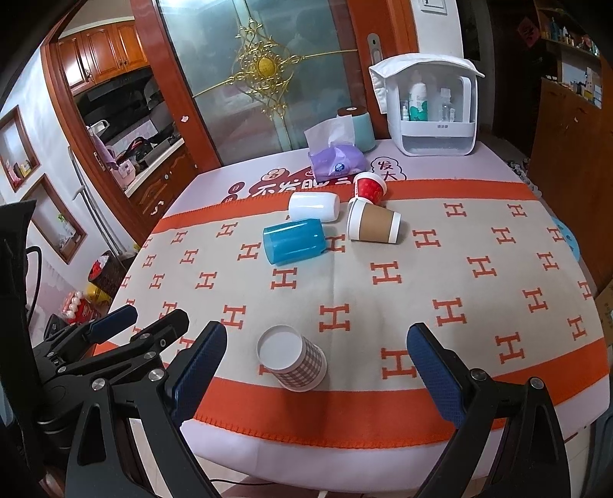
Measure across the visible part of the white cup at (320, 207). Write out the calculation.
Real size ≈ 10.5 cm
Edge pixels: (288, 206), (339, 208)
Size in pixels = √((339 - 288)² + (208 - 206)²) = 51 px
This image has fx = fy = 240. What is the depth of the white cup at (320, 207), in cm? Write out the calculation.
Depth = focal length × real size / size in pixels = 240 × 10.5 / 51 = 49.4 cm
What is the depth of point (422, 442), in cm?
20.7
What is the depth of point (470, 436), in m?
0.044
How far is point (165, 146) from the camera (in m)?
1.495
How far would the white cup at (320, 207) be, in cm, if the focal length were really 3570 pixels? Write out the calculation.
Depth = focal length × real size / size in pixels = 3570 × 10.5 / 51 = 735.0 cm
